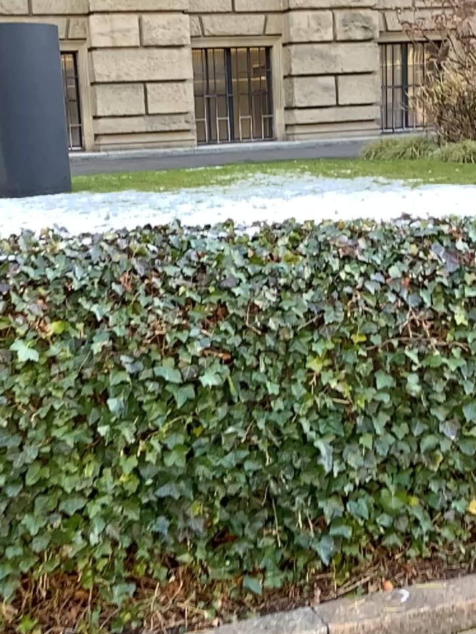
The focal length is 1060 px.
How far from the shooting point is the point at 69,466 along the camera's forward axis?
311 centimetres

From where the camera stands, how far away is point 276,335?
11.0ft

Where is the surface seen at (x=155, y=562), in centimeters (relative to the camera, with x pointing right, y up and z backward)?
(-25, -75, -325)

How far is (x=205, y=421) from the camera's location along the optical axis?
128 inches

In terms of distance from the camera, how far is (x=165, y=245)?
11.4 ft

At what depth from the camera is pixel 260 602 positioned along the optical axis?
3.35 m

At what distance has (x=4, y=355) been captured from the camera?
9.97 ft

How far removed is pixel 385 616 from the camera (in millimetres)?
3305

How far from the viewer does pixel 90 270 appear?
3252mm

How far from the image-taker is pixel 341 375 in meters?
3.41
